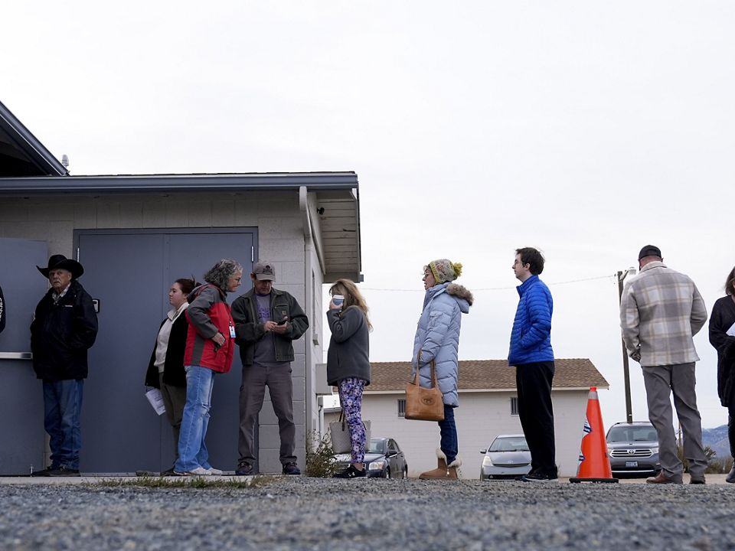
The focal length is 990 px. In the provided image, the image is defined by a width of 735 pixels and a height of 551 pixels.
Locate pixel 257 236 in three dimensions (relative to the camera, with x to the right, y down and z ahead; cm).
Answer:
(-108, -39, 970)

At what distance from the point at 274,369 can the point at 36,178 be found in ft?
9.89

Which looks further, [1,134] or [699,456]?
[1,134]

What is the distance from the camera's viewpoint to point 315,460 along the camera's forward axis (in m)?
8.88

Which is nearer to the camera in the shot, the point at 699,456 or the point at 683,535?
the point at 683,535

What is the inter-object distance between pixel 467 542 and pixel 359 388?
4.91 metres

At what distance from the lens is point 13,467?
897cm

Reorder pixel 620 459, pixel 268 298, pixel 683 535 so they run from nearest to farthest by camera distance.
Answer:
1. pixel 683 535
2. pixel 268 298
3. pixel 620 459

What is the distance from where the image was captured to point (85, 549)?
3105mm

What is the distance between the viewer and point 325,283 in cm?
1622

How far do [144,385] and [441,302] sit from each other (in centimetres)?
312

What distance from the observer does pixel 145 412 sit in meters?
9.27

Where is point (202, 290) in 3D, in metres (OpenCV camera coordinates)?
(-1.32, 0.12, 7.89)

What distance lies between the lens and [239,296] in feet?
28.1

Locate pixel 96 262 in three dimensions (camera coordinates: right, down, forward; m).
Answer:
(-2.63, -0.12, 9.62)

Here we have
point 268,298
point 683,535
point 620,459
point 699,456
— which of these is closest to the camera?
point 683,535

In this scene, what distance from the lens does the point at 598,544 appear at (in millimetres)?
3178

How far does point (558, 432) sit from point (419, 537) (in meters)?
33.3

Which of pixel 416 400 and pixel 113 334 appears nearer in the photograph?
pixel 416 400

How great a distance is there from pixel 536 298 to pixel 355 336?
5.05 feet

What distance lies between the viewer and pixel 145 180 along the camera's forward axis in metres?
9.31

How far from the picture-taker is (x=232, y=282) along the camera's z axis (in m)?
8.01

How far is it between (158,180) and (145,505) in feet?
17.5
